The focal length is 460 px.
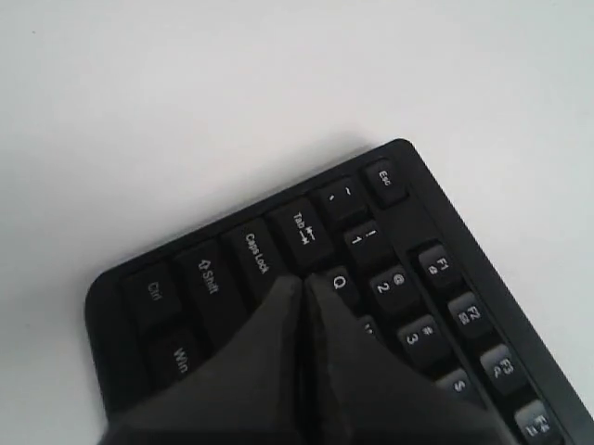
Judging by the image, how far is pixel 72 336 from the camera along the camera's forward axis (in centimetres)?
16.9

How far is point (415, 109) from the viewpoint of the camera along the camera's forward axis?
217 mm

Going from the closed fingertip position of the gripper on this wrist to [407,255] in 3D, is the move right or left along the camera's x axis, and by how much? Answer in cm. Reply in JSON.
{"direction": "right", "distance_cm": 3.9}

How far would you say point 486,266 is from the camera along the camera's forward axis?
0.548ft

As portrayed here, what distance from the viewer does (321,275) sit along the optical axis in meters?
0.163

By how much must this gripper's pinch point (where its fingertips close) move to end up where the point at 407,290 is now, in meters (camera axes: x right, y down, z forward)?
(0.038, -0.003, 0.041)

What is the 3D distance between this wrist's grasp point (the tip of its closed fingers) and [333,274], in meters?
0.045

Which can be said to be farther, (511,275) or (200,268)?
(511,275)

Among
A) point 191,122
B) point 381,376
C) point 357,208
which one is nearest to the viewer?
point 381,376

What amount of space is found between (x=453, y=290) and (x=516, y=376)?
0.033m

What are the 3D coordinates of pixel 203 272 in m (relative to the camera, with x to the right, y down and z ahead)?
(-0.033, 0.024, 0.162)

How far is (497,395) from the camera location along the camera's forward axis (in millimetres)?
149

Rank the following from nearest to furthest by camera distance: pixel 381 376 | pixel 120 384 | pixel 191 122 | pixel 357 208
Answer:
pixel 381 376, pixel 120 384, pixel 357 208, pixel 191 122

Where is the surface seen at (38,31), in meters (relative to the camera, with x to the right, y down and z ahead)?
(-0.123, -0.082, 0.221)

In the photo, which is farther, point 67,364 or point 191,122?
point 191,122

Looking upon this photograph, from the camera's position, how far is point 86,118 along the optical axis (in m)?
0.204

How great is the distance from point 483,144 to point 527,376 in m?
0.104

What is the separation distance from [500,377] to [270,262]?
8.5 centimetres

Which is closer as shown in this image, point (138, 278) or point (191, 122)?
point (138, 278)

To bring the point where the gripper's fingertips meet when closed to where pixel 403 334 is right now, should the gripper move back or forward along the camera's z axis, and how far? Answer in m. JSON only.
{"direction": "forward", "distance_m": 0.035}

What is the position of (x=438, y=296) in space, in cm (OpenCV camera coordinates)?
(5.0, 3.2, 16.1)

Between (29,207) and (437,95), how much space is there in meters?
0.187

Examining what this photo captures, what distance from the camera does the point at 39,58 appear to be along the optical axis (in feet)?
0.705

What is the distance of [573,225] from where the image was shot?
19.7cm

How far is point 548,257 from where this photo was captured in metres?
0.192

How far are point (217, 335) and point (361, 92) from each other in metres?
0.131

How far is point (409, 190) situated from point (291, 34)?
10.5 centimetres
